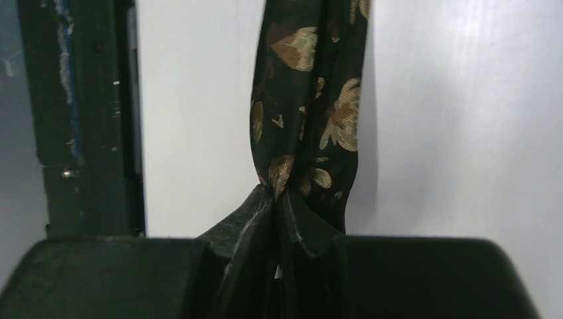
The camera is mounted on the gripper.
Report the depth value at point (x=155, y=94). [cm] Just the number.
22.0
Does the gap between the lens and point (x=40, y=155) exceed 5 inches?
Yes.
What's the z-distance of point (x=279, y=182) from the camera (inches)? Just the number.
5.2
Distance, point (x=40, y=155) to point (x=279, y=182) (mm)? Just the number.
307
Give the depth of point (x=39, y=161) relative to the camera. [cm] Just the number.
30.6
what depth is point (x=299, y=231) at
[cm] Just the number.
8.6
